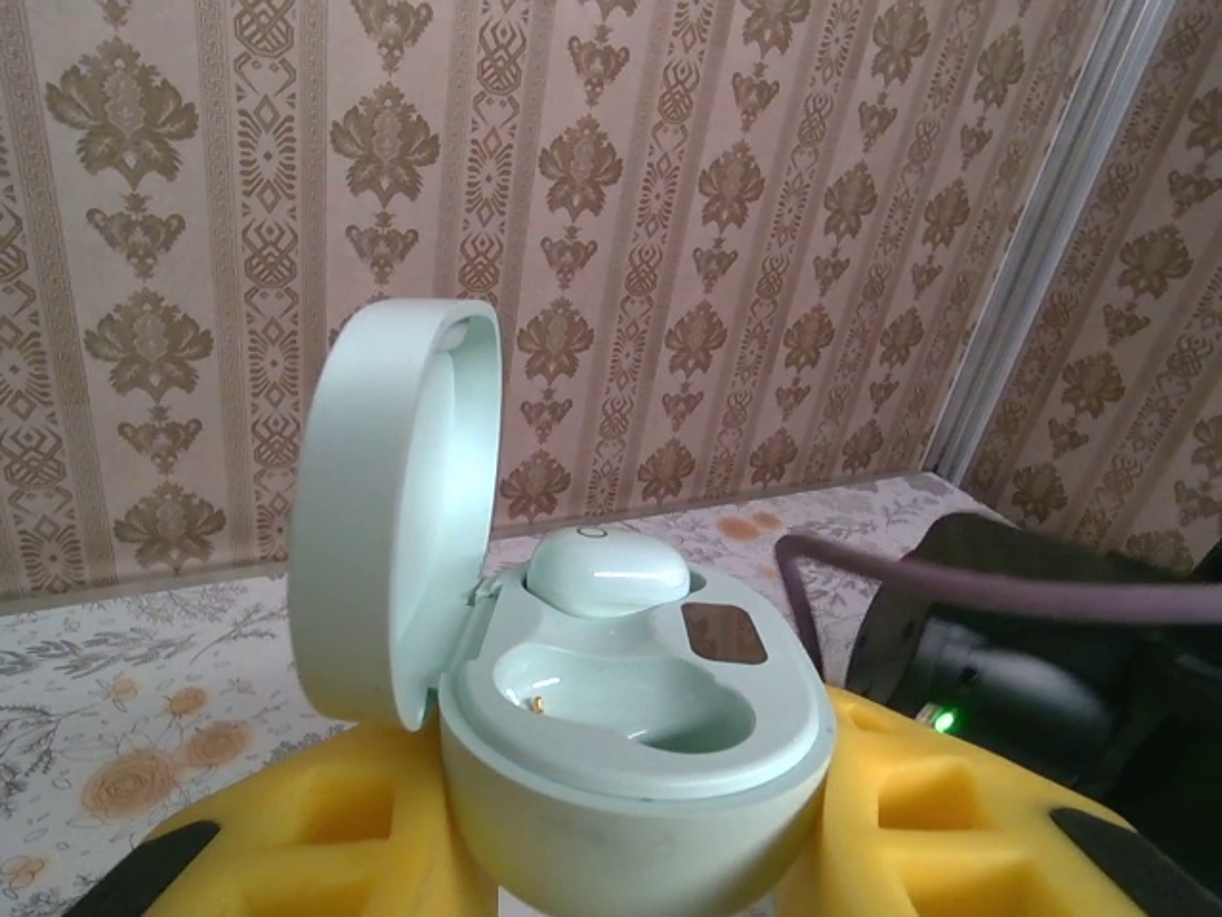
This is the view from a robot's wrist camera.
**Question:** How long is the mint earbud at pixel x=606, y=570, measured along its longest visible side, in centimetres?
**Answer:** 2.0

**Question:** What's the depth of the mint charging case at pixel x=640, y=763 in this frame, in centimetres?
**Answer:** 5.9

